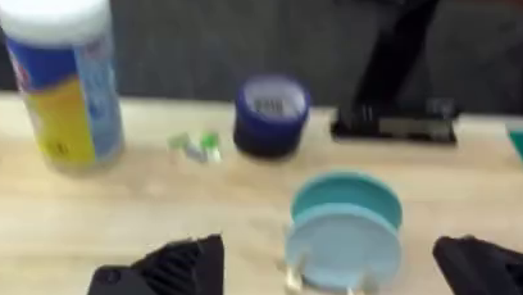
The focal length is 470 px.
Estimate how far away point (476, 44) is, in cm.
239.7
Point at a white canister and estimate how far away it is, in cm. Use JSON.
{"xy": [59, 64], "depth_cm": 46.3}
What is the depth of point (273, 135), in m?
0.590
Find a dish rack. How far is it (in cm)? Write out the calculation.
Location: (324, 281)
Edge pixels: (287, 229), (400, 247)
Size in pixels = sqrt((400 - 287)^2 + (247 - 229)^2) = 114 px
Real size: about 11.1 cm
Distance from the camera = focal length * real size / size in pixels = 470 * 11.1 / 114 = 45.8 cm
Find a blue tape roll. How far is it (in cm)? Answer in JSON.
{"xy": [269, 114], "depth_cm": 58.4}
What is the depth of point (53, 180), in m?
0.582
